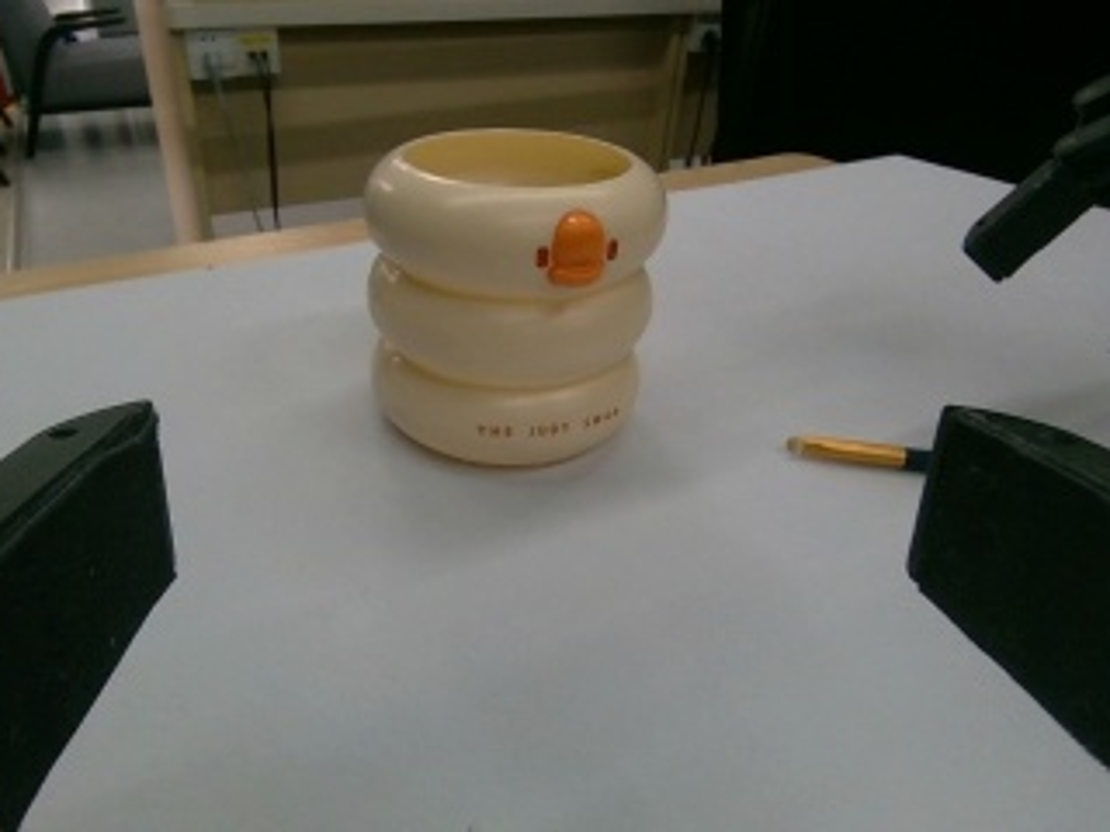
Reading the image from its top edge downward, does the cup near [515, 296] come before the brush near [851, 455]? Yes.
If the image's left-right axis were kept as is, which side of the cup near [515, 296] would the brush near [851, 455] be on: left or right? Right.
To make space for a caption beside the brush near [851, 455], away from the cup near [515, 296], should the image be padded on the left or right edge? Right.
